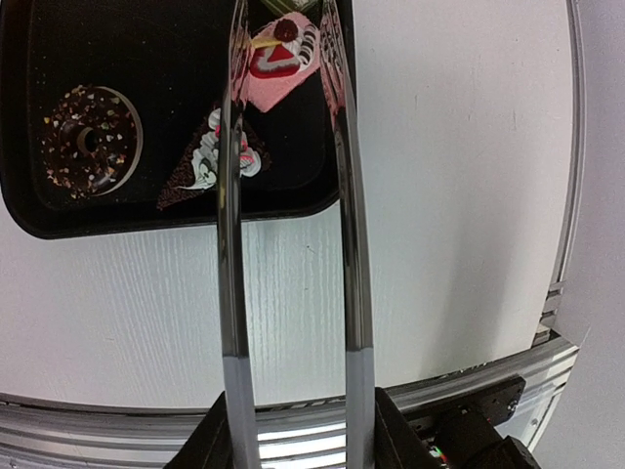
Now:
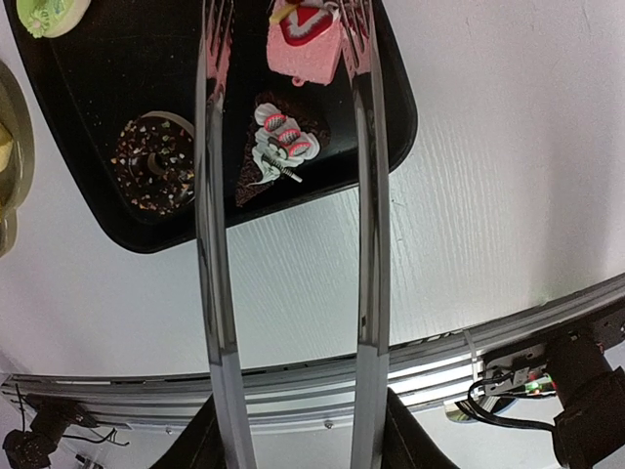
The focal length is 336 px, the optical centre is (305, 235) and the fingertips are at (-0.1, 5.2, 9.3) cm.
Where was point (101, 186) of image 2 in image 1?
[18, 144]
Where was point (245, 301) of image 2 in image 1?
[129, 325]
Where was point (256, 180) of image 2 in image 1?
[186, 184]
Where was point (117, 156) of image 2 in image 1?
[52, 116]
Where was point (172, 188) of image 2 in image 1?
[96, 168]
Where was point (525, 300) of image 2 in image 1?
[417, 372]
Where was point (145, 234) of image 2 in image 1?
[45, 216]
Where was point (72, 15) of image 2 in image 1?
out of view
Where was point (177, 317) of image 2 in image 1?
[48, 326]
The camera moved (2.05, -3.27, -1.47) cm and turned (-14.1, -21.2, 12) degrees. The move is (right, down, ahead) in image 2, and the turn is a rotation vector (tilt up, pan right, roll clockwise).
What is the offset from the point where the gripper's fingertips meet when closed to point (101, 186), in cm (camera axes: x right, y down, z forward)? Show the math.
Same point in image 1: (18, 144)
Lens distortion: too large to triangulate
Depth: about 22.8 cm
Right of the camera: about -16.0 cm
Down from the camera: about -3.8 cm
From the fingertips = (right, down, depth) - fingertips = (-16.0, -3.8, 22.8) - (-0.1, 5.2, 9.3) = (-15.9, -9.0, 13.5) cm
Would closing now pinch that exact spot? no
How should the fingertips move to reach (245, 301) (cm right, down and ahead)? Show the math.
Same point in image 1: (129, 325)
Lens distortion: too large to triangulate
Depth: about 28.6 cm
Right of the camera: about -5.3 cm
Down from the camera: about 5.8 cm
From the fingertips = (right, down, depth) - fingertips = (-5.3, 5.8, 28.6) - (-0.1, 5.2, 9.3) = (-5.2, 0.6, 19.3) cm
Would closing now pinch that exact spot? no
